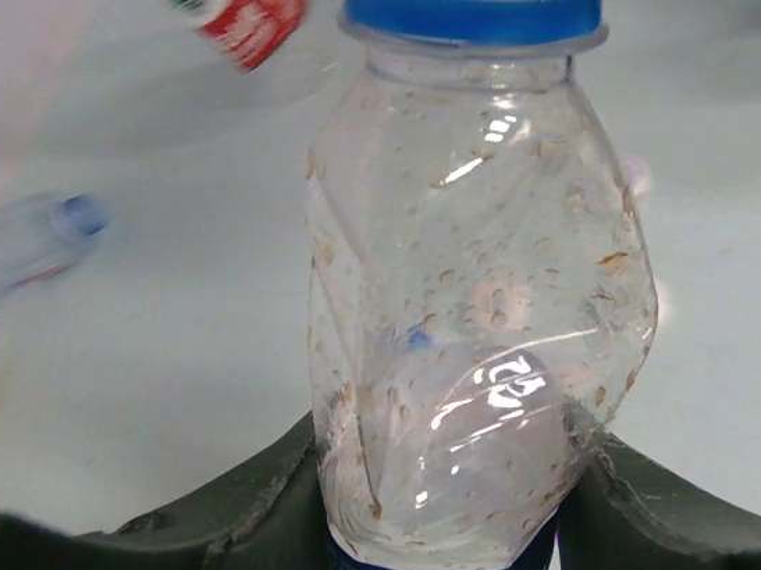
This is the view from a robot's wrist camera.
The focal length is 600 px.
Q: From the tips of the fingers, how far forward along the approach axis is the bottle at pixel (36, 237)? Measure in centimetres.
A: 25.9 cm.
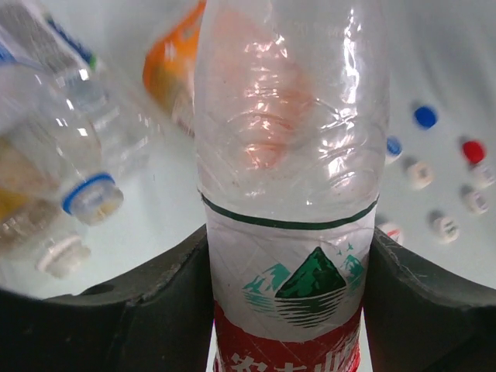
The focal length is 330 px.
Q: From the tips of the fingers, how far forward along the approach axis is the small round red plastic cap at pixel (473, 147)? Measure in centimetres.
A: 25.4 cm.
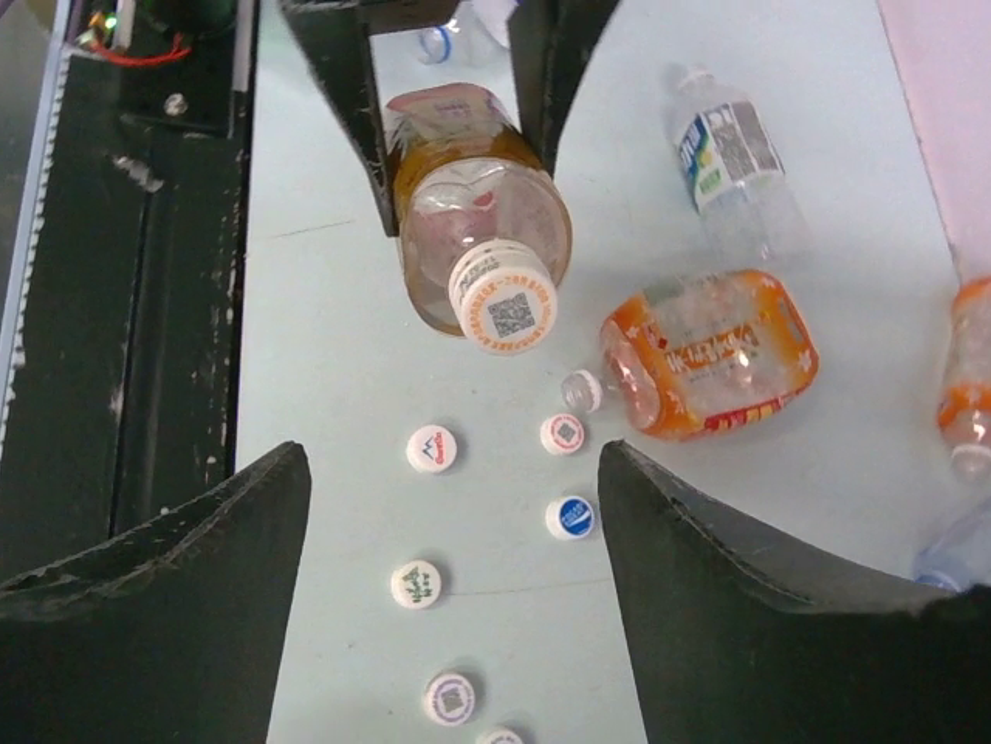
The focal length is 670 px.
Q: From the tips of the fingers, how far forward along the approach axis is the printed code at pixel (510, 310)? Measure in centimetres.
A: 5.4 cm.
